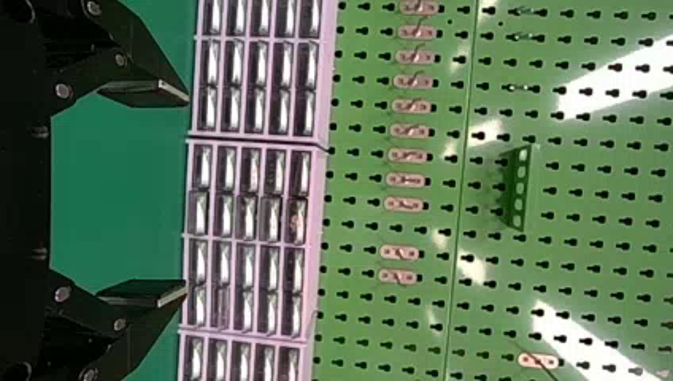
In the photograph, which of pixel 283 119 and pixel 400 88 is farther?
pixel 400 88

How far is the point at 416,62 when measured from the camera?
69.0 cm

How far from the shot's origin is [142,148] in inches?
18.77

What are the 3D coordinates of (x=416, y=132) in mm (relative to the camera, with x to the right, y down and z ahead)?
(159, -124, 695)

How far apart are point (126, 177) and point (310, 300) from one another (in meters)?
0.36

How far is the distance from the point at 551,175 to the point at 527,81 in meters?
0.19

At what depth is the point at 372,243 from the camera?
711mm

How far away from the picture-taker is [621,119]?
25.99 inches

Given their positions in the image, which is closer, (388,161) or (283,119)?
(283,119)

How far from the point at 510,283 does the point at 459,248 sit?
0.12 meters

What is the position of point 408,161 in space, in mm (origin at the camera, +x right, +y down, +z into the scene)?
(143, -66, 697)

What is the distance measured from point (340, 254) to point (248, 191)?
0.25m

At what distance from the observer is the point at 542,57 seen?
2.194 ft

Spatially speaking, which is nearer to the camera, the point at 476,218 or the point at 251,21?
the point at 251,21

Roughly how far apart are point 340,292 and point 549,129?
0.54 m

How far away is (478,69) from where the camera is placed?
680mm

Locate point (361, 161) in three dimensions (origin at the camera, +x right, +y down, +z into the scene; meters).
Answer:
(0.047, -0.067, 0.707)

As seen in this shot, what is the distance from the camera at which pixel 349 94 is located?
2.310ft

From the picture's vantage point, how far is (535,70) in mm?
671

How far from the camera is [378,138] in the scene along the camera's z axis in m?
0.70

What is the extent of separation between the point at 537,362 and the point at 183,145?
796 mm
